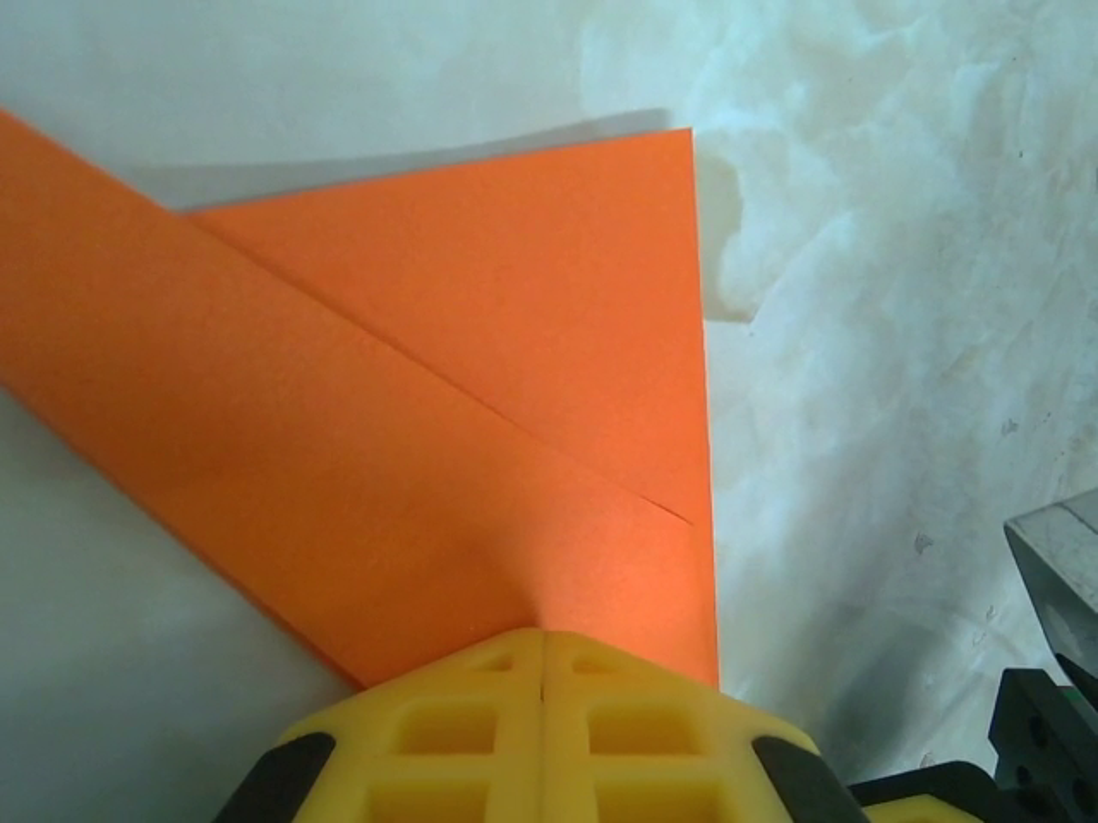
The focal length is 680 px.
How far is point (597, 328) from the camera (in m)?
0.088
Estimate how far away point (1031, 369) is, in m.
0.200
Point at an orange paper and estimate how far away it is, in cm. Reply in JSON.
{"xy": [417, 420], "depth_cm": 7.5}
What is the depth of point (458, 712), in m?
0.071
